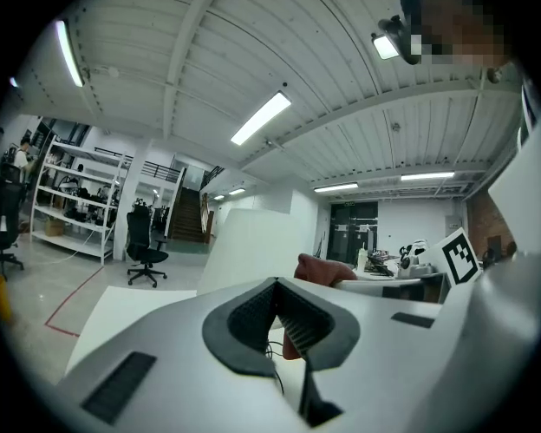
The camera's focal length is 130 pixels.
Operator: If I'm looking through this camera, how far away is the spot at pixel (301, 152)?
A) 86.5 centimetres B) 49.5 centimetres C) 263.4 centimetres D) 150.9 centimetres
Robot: C) 263.4 centimetres
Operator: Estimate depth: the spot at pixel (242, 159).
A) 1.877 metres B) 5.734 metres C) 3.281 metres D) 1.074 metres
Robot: C) 3.281 metres
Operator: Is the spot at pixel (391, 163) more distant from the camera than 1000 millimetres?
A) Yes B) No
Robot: A) Yes
